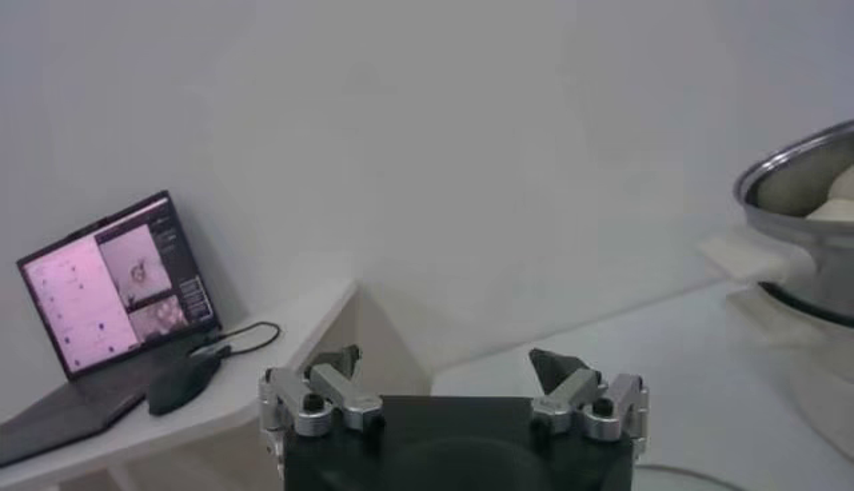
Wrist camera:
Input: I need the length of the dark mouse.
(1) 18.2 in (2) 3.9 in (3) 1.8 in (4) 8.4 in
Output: 2
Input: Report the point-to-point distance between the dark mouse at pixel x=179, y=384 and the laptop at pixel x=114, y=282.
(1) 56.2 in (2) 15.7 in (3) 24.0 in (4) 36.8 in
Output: 2
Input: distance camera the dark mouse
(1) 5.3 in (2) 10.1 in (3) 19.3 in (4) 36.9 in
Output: 3
